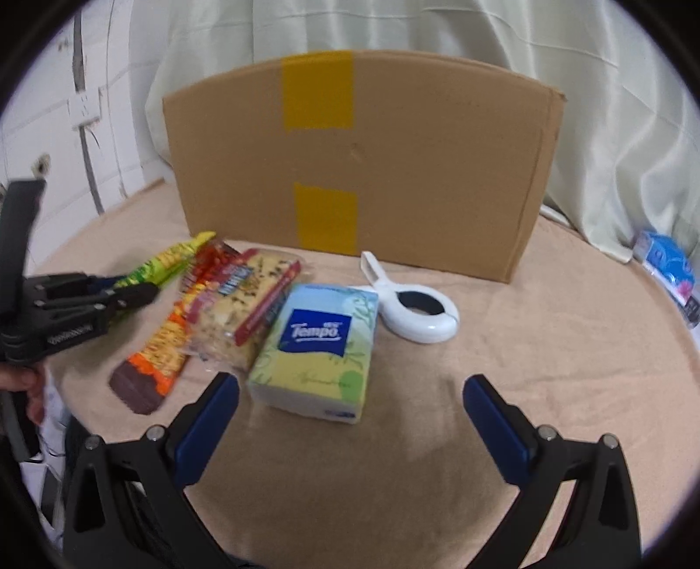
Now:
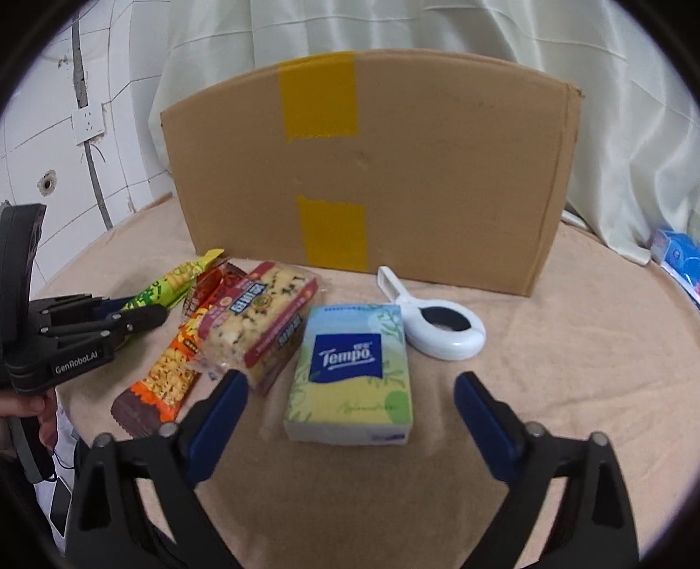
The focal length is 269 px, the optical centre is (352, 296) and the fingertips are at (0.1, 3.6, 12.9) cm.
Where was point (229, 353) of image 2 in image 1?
[220, 335]
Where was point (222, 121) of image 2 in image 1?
[223, 109]
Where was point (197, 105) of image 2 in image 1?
[198, 94]
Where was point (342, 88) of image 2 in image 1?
[340, 84]
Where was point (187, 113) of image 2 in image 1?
[188, 100]
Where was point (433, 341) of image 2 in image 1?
[407, 323]
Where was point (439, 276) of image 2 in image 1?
[423, 261]
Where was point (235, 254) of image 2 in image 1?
[229, 235]
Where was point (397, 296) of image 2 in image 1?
[376, 279]
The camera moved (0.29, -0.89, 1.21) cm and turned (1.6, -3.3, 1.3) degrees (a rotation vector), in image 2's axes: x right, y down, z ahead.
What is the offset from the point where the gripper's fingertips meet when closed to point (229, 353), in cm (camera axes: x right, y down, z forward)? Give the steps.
In image 1: (220, 335)
Lens distortion: too large to triangulate
Depth by eye: about 11.0 cm
Right of the camera: about -5.5 cm
Down from the camera: about 2.6 cm
Offset = (right, down, depth) - fingertips = (-5.5, 2.6, 11.0) - (0.1, 3.6, 12.9) = (-5.6, -1.0, -1.9) cm
Would the fingertips close on that exact spot? no
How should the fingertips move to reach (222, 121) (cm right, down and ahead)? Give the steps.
In image 1: (223, 109)
Lens distortion: too large to triangulate
Depth by eye: about 15.0 cm
Right of the camera: about -9.6 cm
Down from the camera: about -13.0 cm
Offset = (right, down, depth) - fingertips = (-9.6, -13.0, 15.0) - (0.1, 3.6, 12.9) = (-9.7, -16.6, 2.1) cm
Would the fingertips close on that exact spot? no
